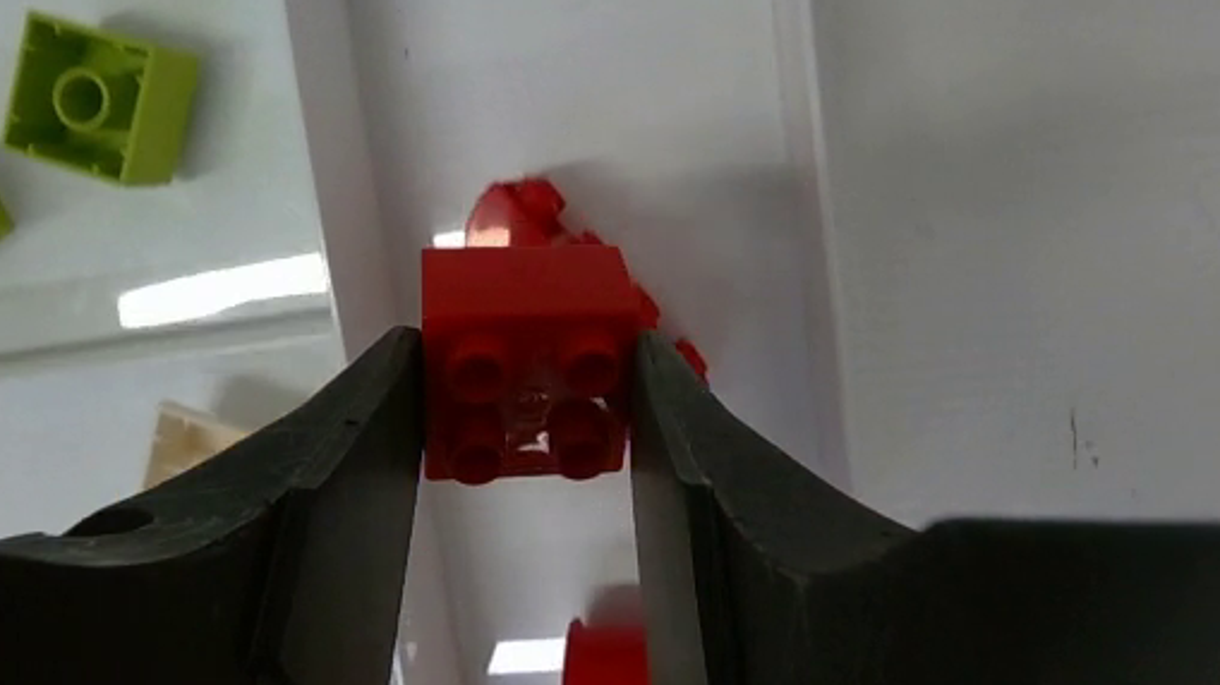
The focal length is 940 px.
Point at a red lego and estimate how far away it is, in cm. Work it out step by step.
Position in the image: (528, 324)
Endpoints: (529, 248), (533, 473)
Span in the image = √((533 − 529)² + (473 − 248)²) = 225 px
Actual span ≈ 3.5 cm
Depth = focal length × actual span ÷ span in the image = 940 × 3.5 ÷ 225 = 14.6 cm
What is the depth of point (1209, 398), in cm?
20.4
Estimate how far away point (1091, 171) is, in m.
0.203
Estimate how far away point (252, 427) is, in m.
0.230
